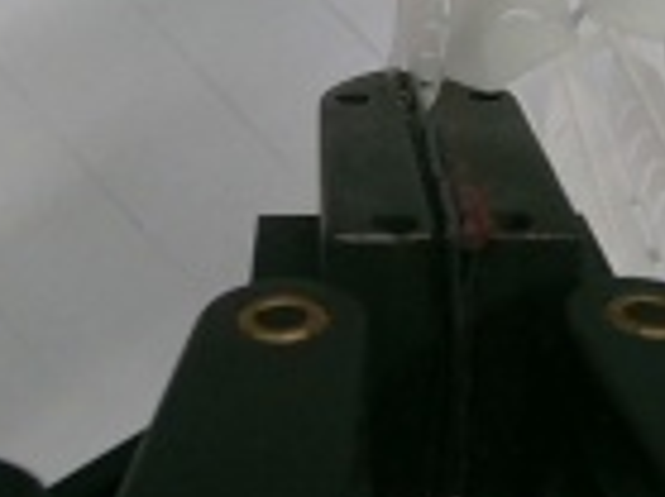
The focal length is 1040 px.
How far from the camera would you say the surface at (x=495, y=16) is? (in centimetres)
11.9 cm
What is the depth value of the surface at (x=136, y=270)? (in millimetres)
197 mm
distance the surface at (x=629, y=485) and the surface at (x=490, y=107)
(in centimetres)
5.7 cm
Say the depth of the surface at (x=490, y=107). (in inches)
4.6 in
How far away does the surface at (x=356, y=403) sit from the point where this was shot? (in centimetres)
7.1 cm
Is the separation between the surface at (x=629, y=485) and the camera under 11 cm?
Yes
